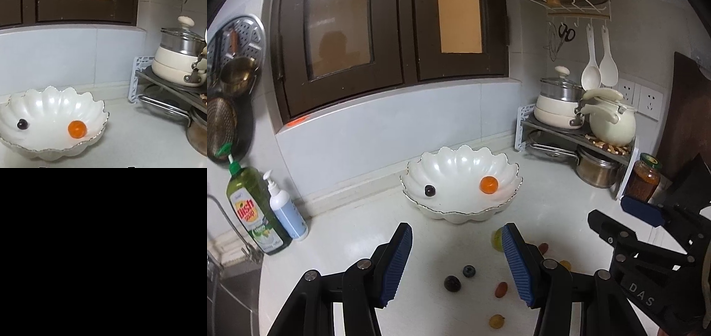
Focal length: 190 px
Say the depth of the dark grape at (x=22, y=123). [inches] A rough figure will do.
18 inches from the camera.

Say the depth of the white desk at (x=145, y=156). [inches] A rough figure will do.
16 inches from the camera.

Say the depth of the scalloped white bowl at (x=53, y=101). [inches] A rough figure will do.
22 inches from the camera.

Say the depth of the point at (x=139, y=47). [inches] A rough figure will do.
26 inches from the camera.

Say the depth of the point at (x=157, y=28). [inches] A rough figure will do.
26 inches from the camera.

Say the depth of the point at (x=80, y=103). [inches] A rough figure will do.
21 inches from the camera.

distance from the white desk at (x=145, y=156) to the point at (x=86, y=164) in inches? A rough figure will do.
6 inches or so.

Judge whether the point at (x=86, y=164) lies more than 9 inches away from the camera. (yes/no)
yes

